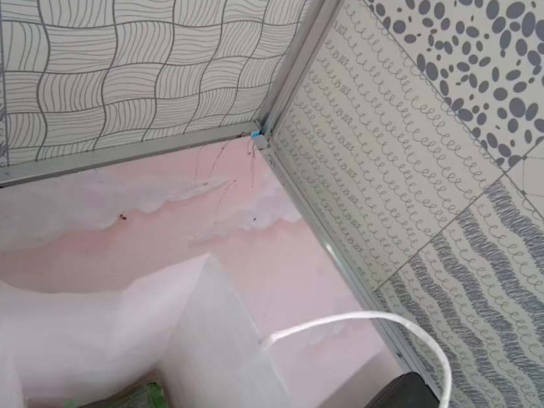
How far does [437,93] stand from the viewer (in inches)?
21.19

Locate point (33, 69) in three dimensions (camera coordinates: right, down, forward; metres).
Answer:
(-0.241, -0.129, 0.483)

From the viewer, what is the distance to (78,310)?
0.819ft

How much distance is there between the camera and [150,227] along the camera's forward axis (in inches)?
22.59

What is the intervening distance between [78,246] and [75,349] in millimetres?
253

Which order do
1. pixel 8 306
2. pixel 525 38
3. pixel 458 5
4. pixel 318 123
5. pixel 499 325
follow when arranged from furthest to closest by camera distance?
pixel 318 123 → pixel 499 325 → pixel 458 5 → pixel 525 38 → pixel 8 306

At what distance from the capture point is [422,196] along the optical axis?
592 millimetres

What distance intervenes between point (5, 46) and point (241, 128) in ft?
1.209

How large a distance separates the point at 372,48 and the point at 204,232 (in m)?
0.334

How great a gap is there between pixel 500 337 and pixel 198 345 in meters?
0.430

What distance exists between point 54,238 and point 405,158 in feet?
1.477

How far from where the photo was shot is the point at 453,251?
22.52 inches

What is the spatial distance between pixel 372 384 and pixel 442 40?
42.4 centimetres

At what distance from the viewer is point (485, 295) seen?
54.9 cm

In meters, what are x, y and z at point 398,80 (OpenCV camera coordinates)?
(0.174, -0.158, 0.580)

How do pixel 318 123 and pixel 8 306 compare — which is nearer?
pixel 8 306

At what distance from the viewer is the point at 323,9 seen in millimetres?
629

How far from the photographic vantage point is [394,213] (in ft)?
2.097

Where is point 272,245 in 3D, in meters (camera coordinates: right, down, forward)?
(0.005, 0.057, 0.630)

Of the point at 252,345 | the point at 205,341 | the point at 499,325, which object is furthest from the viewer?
the point at 499,325

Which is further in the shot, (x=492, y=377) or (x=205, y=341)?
(x=492, y=377)

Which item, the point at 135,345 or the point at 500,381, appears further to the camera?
the point at 500,381

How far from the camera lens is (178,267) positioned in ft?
0.847
